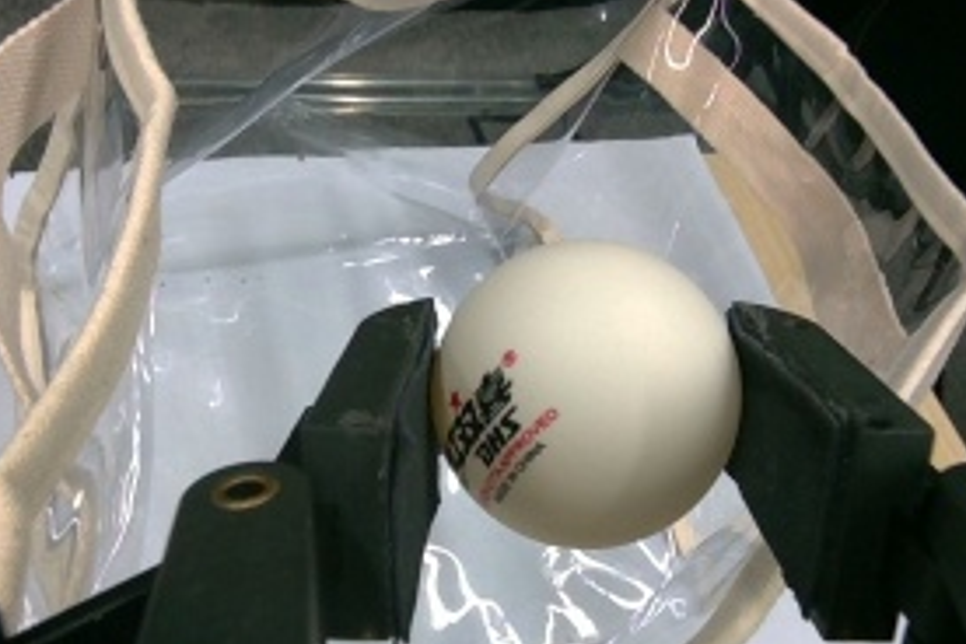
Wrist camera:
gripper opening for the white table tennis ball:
4 cm
